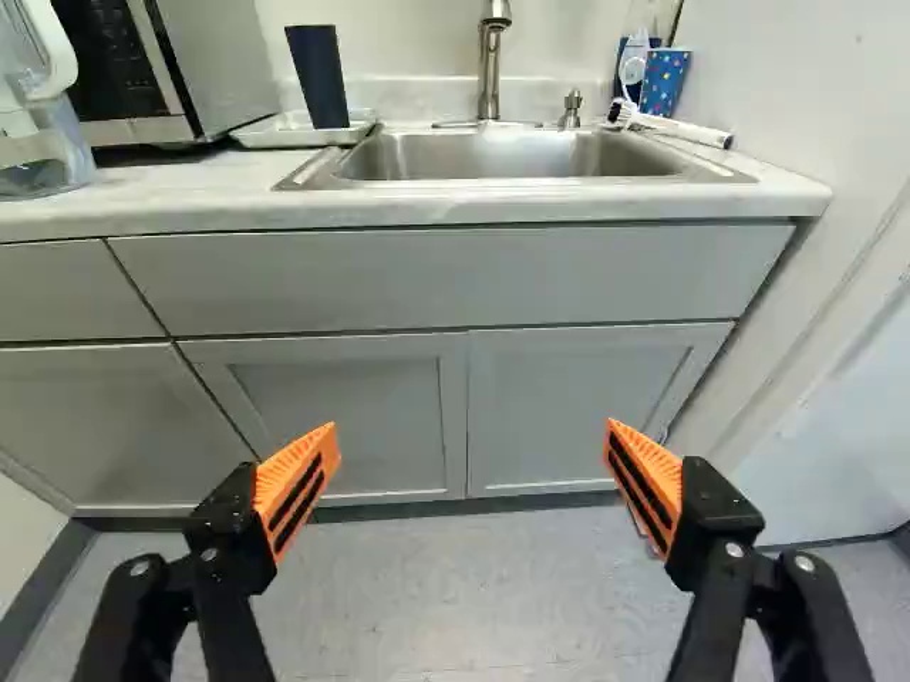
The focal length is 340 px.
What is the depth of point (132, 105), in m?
0.471
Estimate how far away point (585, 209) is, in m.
0.425
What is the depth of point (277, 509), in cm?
12.7
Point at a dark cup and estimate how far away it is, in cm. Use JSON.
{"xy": [314, 43], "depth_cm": 57.0}
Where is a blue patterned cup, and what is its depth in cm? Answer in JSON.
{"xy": [668, 63], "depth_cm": 66.9}
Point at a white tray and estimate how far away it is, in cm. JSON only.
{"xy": [282, 131], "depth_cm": 58.5}
